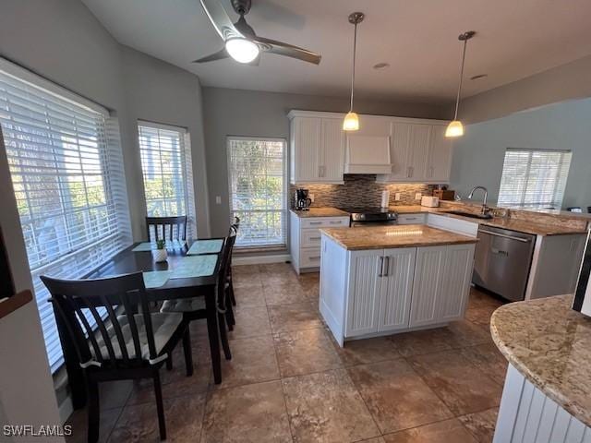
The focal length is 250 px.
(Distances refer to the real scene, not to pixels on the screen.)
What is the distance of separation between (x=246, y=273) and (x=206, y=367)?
183 cm

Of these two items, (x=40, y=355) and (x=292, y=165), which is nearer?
(x=40, y=355)

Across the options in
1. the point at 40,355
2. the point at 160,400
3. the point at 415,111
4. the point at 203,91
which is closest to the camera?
the point at 40,355

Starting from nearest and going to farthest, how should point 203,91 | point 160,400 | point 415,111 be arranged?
point 160,400 → point 203,91 → point 415,111

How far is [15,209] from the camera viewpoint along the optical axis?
3.12ft

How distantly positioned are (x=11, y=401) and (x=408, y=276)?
90.0 inches

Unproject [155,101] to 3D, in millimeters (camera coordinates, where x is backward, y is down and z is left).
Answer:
(-2746, -1333, 1548)

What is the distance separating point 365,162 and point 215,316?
307cm

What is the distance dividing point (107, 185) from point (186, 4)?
1.66 m

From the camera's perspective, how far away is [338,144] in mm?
3752

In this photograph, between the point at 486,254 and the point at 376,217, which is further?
the point at 376,217

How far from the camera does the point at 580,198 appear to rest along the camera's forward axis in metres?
4.02

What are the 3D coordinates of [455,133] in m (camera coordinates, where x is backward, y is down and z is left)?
(-2.43, -0.86, -1.57)

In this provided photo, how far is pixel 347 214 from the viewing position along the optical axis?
3.67m

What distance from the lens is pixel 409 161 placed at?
4.06 metres

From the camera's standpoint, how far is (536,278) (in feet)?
8.57

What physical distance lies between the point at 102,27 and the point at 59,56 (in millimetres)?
743

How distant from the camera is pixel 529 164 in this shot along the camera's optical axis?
4500 millimetres

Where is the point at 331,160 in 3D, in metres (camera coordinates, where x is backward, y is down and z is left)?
(-3.78, -0.93, -0.55)

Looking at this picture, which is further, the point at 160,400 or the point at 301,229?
the point at 301,229

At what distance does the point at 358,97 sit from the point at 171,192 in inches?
124

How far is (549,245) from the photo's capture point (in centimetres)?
256

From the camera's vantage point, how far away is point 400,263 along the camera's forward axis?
2.04 meters
